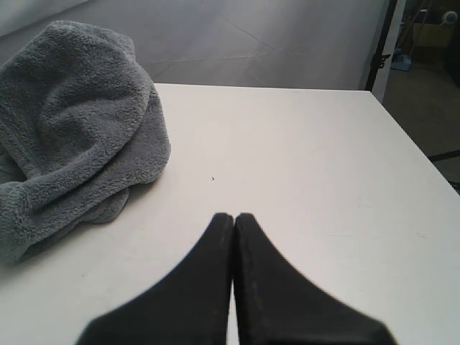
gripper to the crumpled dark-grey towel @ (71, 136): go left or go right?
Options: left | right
left
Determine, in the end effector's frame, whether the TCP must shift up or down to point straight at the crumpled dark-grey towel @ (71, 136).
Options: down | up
down
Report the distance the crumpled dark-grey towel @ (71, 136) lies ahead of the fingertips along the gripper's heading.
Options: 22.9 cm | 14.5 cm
22.9 cm
